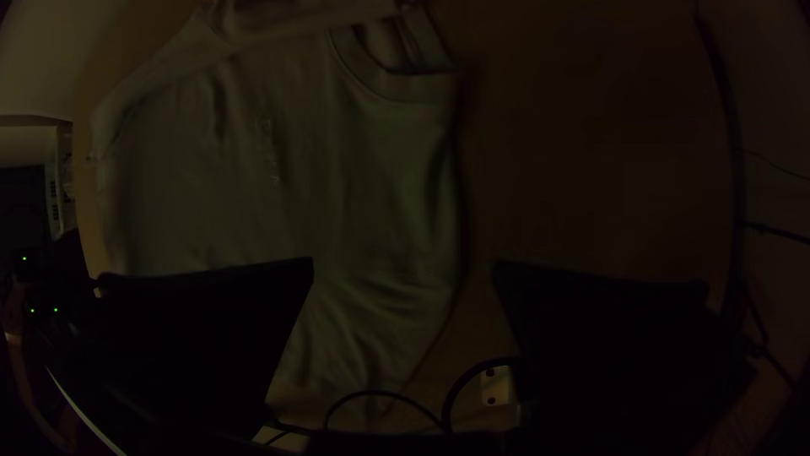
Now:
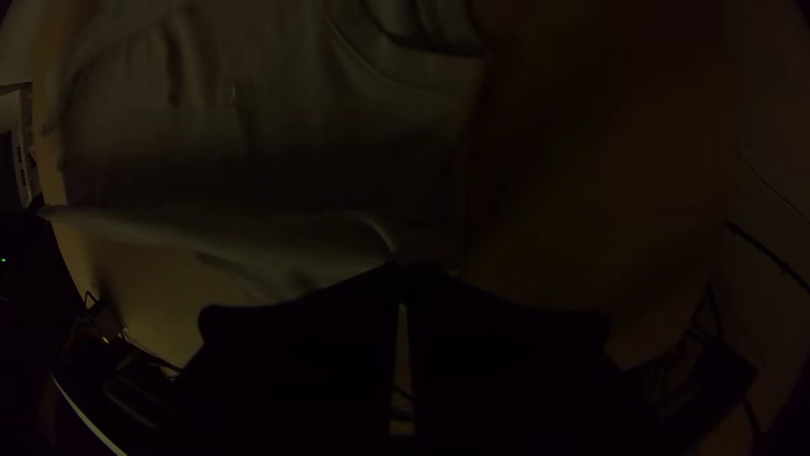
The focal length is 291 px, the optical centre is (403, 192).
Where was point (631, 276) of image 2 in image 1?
[642, 260]
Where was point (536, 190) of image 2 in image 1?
[522, 179]
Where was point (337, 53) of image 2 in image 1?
[348, 87]
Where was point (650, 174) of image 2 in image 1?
[633, 152]
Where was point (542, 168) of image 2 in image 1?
[524, 159]
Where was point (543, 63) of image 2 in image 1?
[509, 72]
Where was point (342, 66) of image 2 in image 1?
[353, 96]
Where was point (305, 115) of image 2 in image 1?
[326, 136]
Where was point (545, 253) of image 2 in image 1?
[544, 241]
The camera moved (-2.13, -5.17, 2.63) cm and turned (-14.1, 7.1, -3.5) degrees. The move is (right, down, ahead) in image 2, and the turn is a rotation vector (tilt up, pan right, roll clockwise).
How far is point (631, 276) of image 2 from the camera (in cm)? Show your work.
Same point in image 1: (642, 260)
Lens distortion: too large to triangulate
Estimated depth ≈ 18.8 cm
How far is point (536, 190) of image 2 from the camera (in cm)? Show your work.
Same point in image 1: (522, 179)
Lens distortion: too large to triangulate
Estimated depth ≈ 17.1 cm
